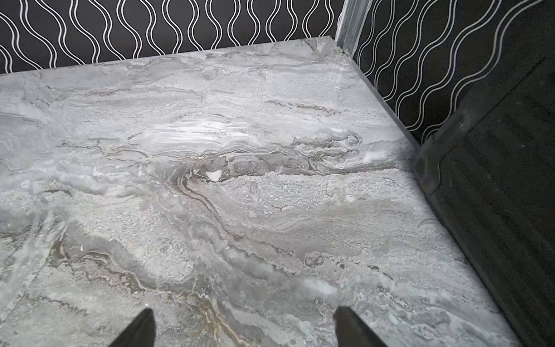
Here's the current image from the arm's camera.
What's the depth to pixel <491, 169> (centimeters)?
around 23 centimeters
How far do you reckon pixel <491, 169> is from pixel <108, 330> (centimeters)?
around 37 centimeters
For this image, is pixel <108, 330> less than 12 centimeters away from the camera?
no
